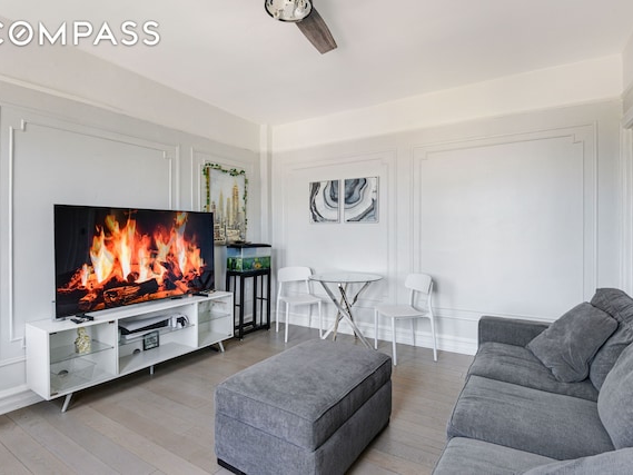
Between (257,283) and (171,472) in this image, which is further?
(257,283)

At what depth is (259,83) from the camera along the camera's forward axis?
3458 mm

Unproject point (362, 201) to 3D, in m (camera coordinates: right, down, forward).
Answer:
(0.54, -0.42, 4.08)

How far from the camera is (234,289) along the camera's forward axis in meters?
4.05

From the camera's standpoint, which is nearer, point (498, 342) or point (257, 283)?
point (498, 342)

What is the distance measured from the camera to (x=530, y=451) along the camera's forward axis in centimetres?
132

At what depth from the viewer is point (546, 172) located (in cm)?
316

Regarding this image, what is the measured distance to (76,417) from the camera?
2.30 meters

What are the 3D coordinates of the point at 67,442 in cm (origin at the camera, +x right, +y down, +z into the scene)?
(-148, 121, 204)

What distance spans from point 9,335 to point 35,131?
1464 millimetres

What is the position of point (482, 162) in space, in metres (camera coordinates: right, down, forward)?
(1.65, -0.74, 3.43)

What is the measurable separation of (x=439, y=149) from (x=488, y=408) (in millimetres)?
2735

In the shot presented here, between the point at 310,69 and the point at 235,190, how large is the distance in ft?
5.80

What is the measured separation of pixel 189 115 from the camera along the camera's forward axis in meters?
3.70

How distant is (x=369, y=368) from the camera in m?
2.00

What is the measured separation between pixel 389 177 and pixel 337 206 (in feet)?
2.38

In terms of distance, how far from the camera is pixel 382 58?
2944mm

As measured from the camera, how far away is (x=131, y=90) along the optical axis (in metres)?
3.15

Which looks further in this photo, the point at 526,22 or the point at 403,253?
the point at 403,253

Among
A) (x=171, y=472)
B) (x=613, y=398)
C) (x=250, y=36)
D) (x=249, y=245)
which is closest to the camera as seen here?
(x=613, y=398)

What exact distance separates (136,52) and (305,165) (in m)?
2.20

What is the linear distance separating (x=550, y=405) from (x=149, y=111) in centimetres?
373

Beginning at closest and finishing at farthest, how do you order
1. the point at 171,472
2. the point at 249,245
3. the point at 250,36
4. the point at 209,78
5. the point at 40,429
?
the point at 171,472, the point at 40,429, the point at 250,36, the point at 209,78, the point at 249,245
